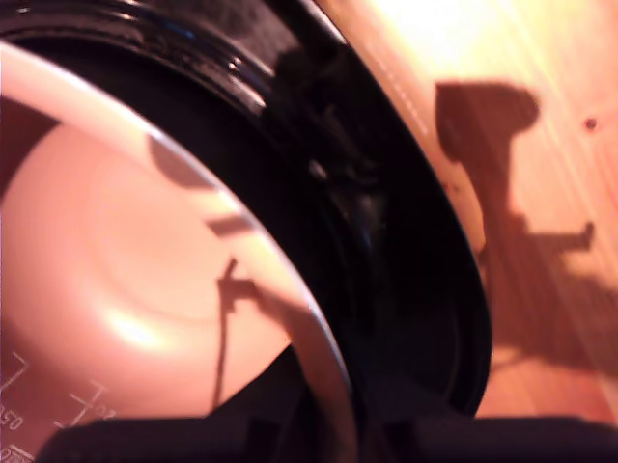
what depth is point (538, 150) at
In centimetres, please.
Approx. 26.4 centimetres.
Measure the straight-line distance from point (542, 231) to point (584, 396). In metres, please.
Approx. 0.131 metres.
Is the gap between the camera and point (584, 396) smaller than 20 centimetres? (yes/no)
No.
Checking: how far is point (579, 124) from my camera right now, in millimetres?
Approx. 254 millimetres.
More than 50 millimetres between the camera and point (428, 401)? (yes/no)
Yes.
